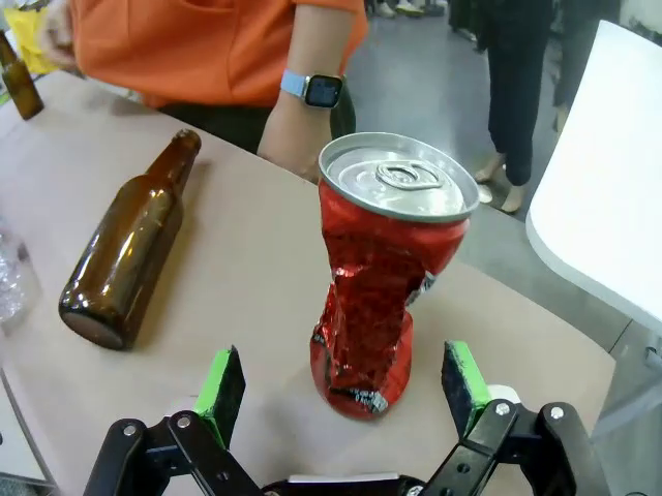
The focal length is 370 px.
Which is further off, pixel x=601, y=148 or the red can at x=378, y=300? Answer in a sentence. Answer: Pixel x=601, y=148 lies farther out.
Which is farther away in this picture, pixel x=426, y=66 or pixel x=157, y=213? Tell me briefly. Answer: Pixel x=426, y=66, by depth.
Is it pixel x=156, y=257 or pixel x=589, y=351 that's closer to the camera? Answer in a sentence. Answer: The nearer one is pixel x=589, y=351.
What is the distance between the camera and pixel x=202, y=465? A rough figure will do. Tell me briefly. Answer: Roughly 0.07 m.
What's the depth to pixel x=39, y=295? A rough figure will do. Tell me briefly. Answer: Close to 0.24 m.
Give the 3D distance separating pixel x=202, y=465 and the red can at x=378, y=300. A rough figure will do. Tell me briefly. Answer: 0.08 m or so.
